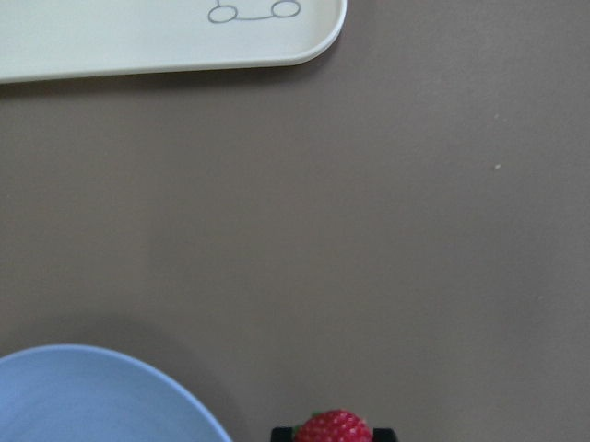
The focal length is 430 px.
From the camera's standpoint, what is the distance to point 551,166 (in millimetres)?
229

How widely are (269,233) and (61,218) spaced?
0.454 ft

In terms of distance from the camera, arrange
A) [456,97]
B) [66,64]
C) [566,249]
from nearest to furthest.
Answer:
[566,249] → [456,97] → [66,64]

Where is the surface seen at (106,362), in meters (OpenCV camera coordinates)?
(-0.104, 0.079, 0.234)

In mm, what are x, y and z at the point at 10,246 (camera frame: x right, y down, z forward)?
(-187, 18, 278)

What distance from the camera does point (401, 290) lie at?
233 mm

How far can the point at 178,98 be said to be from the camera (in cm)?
27.2

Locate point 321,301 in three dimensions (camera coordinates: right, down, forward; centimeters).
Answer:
(1.4, 4.6, 24.0)

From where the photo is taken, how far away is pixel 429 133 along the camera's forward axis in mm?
242

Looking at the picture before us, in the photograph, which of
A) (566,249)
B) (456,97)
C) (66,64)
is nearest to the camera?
(566,249)

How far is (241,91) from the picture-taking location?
265mm

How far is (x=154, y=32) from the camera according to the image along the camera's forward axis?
28.0cm

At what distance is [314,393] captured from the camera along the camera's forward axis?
0.764ft

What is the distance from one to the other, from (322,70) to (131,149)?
0.428ft

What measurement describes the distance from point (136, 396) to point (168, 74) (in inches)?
7.78

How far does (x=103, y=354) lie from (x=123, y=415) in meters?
0.045

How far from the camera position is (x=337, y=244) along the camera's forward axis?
0.242 metres

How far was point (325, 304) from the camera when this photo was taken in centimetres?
23.9

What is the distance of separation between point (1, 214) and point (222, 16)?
19.6cm

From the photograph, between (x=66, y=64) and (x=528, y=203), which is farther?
(x=66, y=64)

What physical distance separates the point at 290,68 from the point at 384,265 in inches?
5.20

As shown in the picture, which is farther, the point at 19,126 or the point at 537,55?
the point at 19,126

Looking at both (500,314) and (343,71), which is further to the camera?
(343,71)
